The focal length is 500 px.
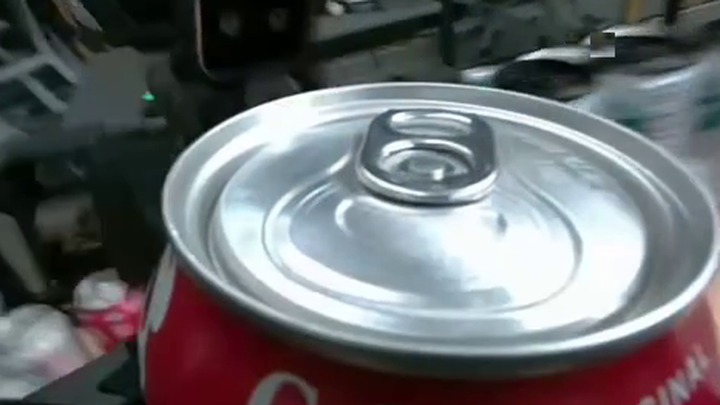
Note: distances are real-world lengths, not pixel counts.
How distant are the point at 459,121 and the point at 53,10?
3059 mm

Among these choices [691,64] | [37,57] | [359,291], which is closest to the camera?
[359,291]

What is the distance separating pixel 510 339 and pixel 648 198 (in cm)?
3.4

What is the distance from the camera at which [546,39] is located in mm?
3044

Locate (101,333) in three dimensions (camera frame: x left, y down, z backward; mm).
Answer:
(238, 120, -452)

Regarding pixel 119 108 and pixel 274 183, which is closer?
pixel 274 183

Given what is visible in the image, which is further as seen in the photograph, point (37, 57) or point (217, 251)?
point (37, 57)

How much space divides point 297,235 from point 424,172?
0.021m

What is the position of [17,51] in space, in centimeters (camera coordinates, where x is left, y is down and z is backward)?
(179.5, -79.0, -258.7)

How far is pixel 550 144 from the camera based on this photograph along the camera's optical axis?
0.084 metres

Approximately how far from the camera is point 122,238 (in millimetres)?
180

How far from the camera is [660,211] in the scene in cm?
6.9

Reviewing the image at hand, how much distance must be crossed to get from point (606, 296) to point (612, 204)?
18 millimetres

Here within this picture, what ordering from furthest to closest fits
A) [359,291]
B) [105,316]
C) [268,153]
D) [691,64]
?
[105,316], [691,64], [268,153], [359,291]

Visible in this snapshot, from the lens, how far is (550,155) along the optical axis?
81 millimetres

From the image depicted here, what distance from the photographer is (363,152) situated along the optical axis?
7.6cm

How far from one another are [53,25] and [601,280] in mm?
3057

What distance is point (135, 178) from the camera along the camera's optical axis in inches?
6.75

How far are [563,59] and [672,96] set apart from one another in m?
0.056

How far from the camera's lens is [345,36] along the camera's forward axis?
2.964 ft

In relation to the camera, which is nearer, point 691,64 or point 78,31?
point 691,64

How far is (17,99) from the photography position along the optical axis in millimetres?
2526

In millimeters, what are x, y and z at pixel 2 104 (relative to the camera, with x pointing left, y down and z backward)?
(1840, -505, -2531)
